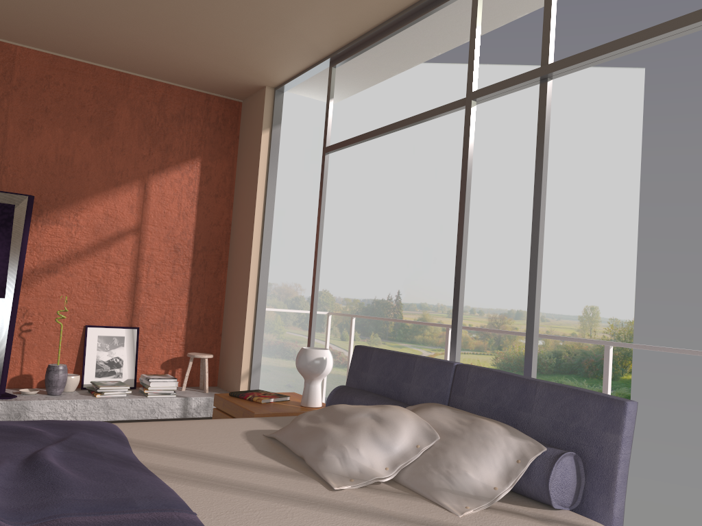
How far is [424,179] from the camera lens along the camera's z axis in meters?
22.5

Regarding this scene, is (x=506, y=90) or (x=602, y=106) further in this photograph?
(x=602, y=106)

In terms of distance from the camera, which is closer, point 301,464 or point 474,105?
point 301,464

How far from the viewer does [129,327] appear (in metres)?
5.54

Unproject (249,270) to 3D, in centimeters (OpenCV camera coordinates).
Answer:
(-94, 7, 561)

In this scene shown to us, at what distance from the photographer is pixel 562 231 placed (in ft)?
71.3

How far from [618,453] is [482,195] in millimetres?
20793

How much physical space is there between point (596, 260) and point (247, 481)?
70.5 ft

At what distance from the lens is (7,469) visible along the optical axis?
6.01 feet

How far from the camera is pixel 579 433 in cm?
211

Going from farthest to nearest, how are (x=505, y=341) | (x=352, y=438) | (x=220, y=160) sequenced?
1. (x=505, y=341)
2. (x=220, y=160)
3. (x=352, y=438)

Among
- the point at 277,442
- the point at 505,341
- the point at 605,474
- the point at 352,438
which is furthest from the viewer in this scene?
the point at 505,341

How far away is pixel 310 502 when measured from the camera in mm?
1876

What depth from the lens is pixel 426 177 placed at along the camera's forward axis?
22479mm

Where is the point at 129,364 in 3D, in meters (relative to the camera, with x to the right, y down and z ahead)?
(-2.00, 0.91, 5.49)

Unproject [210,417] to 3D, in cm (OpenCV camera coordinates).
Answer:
(-134, 148, 582)

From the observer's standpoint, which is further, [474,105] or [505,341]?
[505,341]

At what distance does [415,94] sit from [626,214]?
874 centimetres

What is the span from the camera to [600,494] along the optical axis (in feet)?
6.55

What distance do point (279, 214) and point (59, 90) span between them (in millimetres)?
17795

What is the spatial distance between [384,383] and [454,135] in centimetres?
2043

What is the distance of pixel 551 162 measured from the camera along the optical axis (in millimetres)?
21960

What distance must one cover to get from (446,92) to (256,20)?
19.3m
